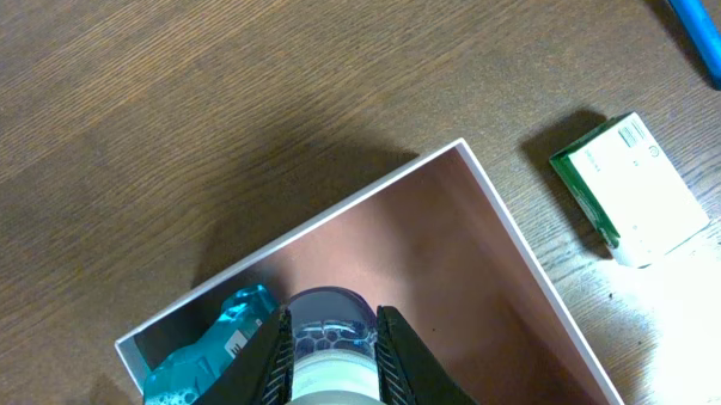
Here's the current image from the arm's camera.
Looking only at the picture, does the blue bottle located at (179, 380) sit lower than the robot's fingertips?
Yes
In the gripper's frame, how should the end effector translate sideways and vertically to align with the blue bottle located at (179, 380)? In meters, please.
0.058 meters left; 0.054 meters down
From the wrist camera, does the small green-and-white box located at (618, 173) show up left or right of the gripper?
Right
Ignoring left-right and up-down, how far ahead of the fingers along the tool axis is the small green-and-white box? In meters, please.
0.151 meters
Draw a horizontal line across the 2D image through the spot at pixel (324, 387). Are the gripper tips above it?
Yes
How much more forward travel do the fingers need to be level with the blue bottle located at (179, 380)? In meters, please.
0.026 meters
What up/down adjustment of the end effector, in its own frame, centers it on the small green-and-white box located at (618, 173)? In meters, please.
0.025 meters down
